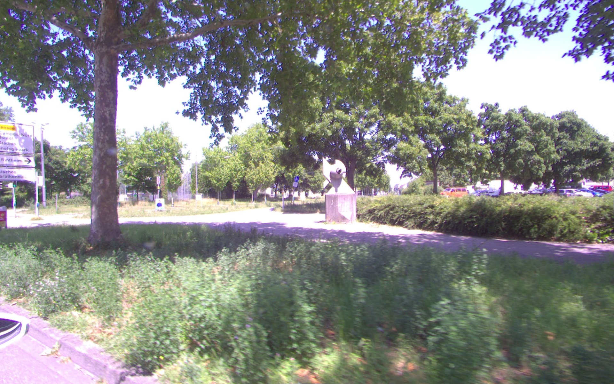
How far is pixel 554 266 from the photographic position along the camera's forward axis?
17.7 ft

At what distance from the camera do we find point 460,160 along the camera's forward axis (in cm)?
2748

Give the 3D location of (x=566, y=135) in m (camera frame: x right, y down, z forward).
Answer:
(26.80, -6.16, 32.46)

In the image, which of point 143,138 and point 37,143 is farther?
point 143,138

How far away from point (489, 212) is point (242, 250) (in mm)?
8254

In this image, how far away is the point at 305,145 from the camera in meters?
23.4

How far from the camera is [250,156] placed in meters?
62.7

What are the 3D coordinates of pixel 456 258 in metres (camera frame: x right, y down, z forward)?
(3.05, 1.20, 6.44)

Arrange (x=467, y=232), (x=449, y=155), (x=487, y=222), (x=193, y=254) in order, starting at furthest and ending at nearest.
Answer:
1. (x=449, y=155)
2. (x=467, y=232)
3. (x=487, y=222)
4. (x=193, y=254)

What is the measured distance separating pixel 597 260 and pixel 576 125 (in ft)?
113

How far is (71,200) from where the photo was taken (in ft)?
172

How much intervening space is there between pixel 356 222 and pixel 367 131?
7.39 metres

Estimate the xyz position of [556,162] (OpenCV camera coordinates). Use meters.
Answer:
(24.19, -3.34, 30.42)

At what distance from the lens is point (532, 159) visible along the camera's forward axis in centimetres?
2862

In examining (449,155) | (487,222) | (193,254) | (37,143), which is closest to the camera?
(193,254)

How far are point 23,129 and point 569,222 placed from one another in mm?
21853

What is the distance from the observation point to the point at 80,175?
5577 cm

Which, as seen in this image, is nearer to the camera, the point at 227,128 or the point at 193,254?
the point at 193,254

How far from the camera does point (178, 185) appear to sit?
148 ft

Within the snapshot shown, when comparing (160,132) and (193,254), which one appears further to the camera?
(160,132)

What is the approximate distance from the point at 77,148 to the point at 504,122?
65.2m

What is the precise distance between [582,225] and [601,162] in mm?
31963

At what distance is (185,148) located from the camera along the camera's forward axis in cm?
5786
